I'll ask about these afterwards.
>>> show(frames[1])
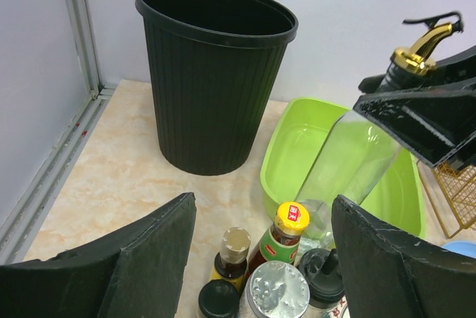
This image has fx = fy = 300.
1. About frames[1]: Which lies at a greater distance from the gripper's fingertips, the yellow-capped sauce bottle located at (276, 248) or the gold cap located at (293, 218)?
the yellow-capped sauce bottle
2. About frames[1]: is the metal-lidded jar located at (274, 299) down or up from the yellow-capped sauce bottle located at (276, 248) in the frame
down
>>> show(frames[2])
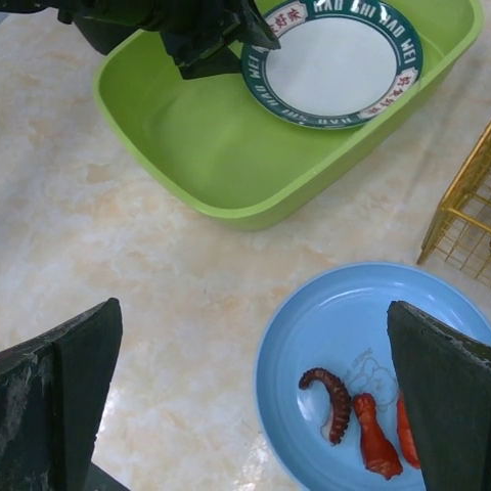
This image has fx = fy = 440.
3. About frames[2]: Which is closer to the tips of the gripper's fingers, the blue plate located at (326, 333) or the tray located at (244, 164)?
the blue plate
